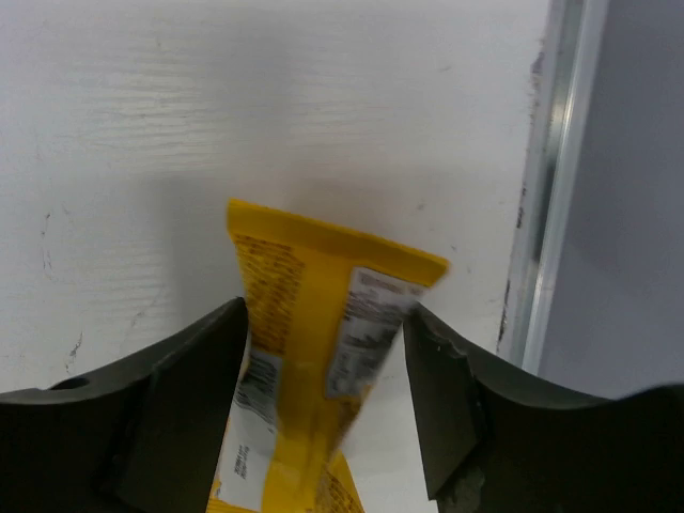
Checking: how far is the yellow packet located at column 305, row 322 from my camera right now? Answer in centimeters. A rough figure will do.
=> 12 cm
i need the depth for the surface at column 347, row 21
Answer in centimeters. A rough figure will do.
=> 13 cm
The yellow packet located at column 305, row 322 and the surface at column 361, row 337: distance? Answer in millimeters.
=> 18 mm
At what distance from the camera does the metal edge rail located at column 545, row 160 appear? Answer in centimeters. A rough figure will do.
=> 16 cm
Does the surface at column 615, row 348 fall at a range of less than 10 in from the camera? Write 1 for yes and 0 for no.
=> 1
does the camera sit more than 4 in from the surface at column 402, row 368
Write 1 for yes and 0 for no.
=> 1
